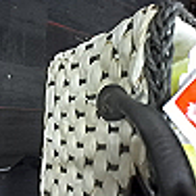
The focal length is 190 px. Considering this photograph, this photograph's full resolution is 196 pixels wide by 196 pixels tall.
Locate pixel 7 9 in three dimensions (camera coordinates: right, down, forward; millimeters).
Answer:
(-392, -386, 864)

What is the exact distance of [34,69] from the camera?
2.911 ft

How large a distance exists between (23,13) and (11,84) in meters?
0.341

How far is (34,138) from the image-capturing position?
33.05 inches

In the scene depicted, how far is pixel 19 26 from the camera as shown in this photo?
0.883 m

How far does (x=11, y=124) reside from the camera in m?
0.799

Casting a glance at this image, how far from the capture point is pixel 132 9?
1.361 meters

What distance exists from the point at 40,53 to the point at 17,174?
56.9 cm

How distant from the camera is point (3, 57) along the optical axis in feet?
2.697

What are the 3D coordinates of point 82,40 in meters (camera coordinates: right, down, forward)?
(-0.085, -0.320, 1.066)

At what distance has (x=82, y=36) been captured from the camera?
1070mm

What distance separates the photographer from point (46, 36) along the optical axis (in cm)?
94.9

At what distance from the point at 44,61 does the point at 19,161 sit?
0.498 metres

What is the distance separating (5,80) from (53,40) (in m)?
0.306

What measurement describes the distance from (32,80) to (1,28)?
0.807ft

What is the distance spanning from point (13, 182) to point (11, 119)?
0.330m

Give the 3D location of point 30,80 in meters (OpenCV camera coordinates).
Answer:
(-0.300, -0.079, 0.871)

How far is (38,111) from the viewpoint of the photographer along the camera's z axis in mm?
870
